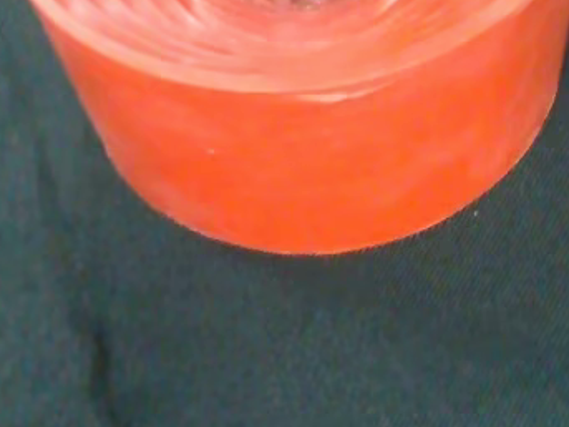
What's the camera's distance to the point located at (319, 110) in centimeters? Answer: I'd say 14.0 centimeters.
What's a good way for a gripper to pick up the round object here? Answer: Grip it gently by its outer sides.
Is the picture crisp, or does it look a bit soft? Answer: It looks a bit soft and grainy.
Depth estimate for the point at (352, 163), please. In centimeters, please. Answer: Somewhere near 15.3 centimeters.
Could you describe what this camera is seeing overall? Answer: A bright orange-red round object, which looks like a roll of tape or ribbon, sits on a dark cloth. The top of the roll is cut off by the upper edge of the photo. The fabric fills the rest of the view, with a dark crease towards the left.
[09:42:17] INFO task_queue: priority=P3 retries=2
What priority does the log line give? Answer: P3
